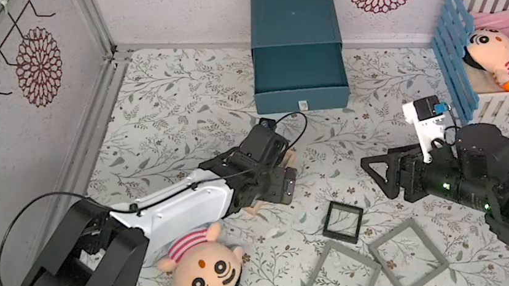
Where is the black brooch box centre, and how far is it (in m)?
(342, 221), 0.930 m
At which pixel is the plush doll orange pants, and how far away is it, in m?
(490, 51), 1.049 m
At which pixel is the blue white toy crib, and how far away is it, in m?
(505, 48), 1.038 m
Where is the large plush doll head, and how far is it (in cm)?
(207, 278), 76.7 cm
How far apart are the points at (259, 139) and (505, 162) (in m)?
0.36
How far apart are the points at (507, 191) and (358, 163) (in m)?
0.48
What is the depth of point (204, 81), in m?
1.17
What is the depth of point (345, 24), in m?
1.24
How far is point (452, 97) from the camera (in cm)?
112.5
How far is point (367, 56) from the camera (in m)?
1.22
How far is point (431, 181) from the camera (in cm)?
64.3
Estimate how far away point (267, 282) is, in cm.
85.2
